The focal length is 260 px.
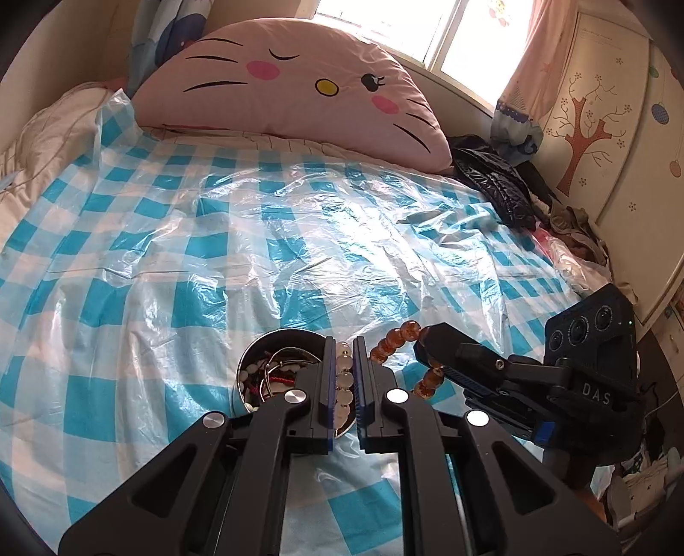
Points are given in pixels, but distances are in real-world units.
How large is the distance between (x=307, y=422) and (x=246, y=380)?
0.129m

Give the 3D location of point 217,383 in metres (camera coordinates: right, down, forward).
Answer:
(-0.101, 0.087, 0.190)

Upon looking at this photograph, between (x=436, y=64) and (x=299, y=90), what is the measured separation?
841 mm

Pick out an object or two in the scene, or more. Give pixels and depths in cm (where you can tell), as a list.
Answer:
- white bead bracelet (344, 387)
- round metal tin (273, 342): 21.1 cm
- clear plastic sheet (299, 213)
- pink cat-face pillow (290, 86): 59.5 cm

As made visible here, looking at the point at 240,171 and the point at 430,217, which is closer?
the point at 240,171

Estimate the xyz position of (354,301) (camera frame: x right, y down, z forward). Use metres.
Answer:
(0.017, 0.027, 0.311)

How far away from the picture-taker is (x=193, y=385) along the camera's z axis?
17.7 cm

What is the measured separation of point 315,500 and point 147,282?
26.1cm

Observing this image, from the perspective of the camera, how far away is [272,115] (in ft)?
2.093

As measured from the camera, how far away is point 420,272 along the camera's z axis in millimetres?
365

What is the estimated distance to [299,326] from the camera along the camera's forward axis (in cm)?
26.8

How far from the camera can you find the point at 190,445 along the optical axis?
53 mm

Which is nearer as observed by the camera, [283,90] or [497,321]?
[497,321]

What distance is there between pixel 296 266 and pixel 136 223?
0.251 m

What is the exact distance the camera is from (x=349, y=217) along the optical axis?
47.6cm

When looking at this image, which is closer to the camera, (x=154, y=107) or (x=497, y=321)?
(x=497, y=321)

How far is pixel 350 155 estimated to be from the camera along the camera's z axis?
0.730m

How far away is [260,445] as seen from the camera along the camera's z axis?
56 millimetres
